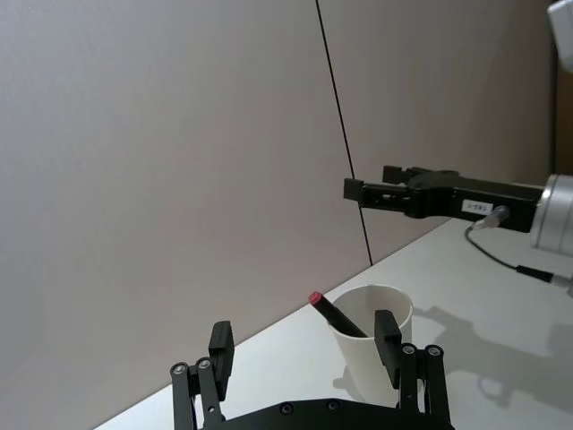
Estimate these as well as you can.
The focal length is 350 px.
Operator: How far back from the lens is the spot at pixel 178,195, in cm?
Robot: 43.9
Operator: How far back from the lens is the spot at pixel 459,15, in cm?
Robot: 59.6
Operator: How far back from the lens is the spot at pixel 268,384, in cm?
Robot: 43.4
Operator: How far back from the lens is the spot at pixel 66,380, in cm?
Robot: 41.5
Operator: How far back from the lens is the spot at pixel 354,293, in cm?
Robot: 38.7
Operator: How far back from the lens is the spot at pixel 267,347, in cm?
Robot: 49.7
